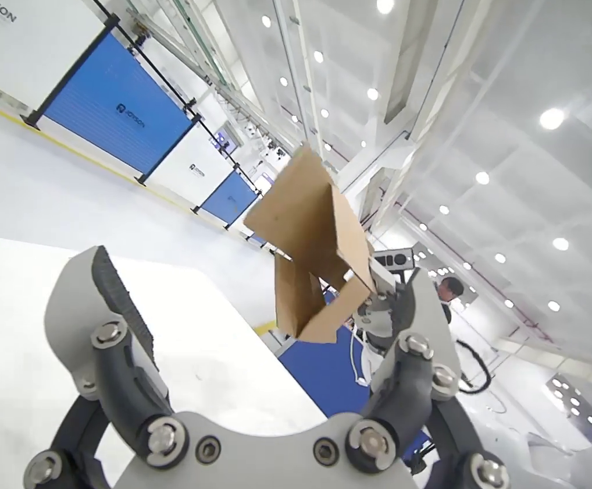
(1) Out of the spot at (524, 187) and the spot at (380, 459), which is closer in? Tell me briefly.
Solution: The spot at (380, 459).
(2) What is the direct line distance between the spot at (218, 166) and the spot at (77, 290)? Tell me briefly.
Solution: Roughly 4.76m in a straight line.
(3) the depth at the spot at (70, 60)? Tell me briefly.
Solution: The depth is 2.02m.
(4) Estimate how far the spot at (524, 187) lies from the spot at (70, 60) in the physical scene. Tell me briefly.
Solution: 5.39m
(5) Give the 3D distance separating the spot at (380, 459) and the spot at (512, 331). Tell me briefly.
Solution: I get 7.75m.
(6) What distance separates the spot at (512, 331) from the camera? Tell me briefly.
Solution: Depth: 6.06m.
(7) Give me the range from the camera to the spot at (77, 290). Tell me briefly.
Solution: I'd estimate 0.08m.
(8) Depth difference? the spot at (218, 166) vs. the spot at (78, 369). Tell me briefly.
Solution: 4.43m, approximately.
